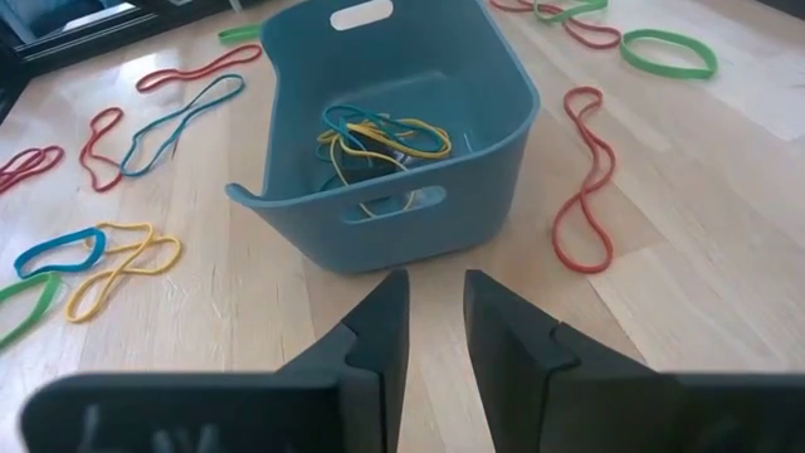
- Which way, up or down in its own camera frame, should the end effector shift to point directly at the small blue-teal plastic bin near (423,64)?
(A) up
(B) down
- A
- Is the small blue-teal plastic bin still farther away than 40 cm along the line the tool tip is pointing?
(A) Yes
(B) No
- B
